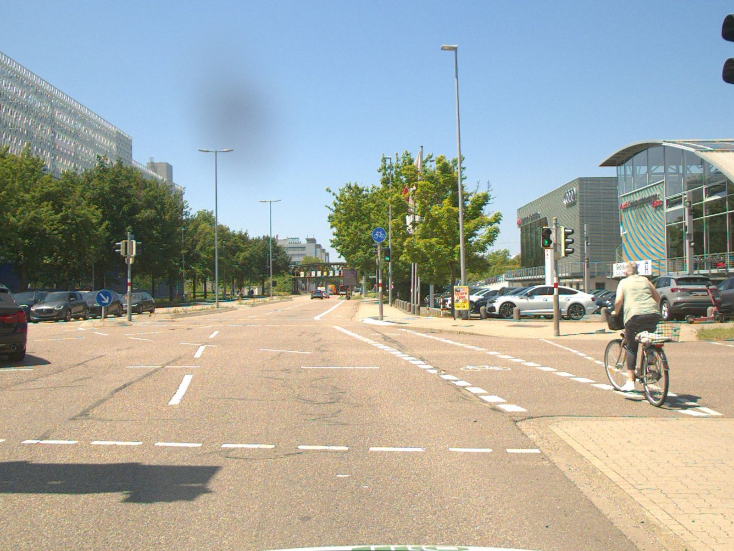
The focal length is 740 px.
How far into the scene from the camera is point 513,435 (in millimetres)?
7424

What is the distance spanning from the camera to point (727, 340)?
1836 cm

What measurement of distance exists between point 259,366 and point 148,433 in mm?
5866

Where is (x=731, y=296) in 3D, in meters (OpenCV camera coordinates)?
(12.49, 0.69, 25.31)

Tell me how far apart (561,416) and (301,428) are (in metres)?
3.02

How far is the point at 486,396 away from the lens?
31.9 feet

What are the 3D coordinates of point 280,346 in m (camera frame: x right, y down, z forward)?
(-2.05, 1.60, 17.54)

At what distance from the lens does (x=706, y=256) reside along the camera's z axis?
43.9m

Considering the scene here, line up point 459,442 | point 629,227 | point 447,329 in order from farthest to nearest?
point 629,227
point 447,329
point 459,442

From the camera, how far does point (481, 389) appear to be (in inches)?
409

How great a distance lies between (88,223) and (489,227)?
45904 millimetres

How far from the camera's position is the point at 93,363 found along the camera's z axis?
14.0 m

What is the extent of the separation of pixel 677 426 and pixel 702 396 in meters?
2.47

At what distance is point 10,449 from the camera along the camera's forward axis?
6.63 meters

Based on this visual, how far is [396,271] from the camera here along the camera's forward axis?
180 feet

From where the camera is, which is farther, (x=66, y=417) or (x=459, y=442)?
(x=66, y=417)

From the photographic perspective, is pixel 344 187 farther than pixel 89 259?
No

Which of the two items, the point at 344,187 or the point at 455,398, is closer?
the point at 455,398

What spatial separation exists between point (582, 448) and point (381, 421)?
2.19 metres

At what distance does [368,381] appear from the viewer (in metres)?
11.2

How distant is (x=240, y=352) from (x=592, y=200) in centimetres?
6354

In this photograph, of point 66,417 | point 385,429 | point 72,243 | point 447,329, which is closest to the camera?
point 385,429

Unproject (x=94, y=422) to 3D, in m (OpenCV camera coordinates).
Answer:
(-2.94, 1.51, 8.00)
